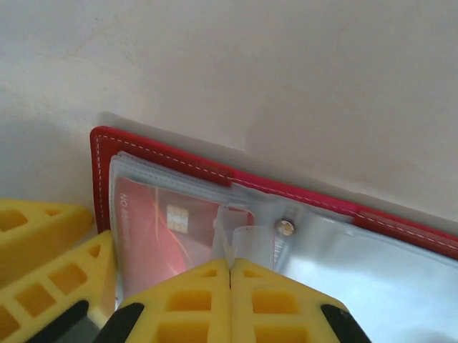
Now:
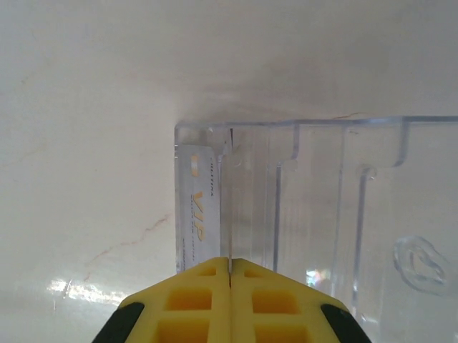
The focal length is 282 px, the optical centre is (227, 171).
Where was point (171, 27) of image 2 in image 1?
out of view
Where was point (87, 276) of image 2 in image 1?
out of view
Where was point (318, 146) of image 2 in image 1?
out of view
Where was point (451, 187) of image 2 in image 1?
out of view
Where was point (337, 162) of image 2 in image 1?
out of view
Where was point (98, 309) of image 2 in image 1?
out of view
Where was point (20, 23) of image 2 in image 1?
out of view
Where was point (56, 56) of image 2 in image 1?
out of view
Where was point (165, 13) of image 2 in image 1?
out of view
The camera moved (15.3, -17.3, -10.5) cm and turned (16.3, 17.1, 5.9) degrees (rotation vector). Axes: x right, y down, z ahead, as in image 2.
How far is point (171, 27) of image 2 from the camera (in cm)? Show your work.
Match in image 1: out of view, so can't triangulate
Depth by eye ≈ 16.2 cm
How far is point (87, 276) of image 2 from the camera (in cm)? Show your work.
Match in image 1: out of view, so can't triangulate
Depth by eye ≈ 18.2 cm
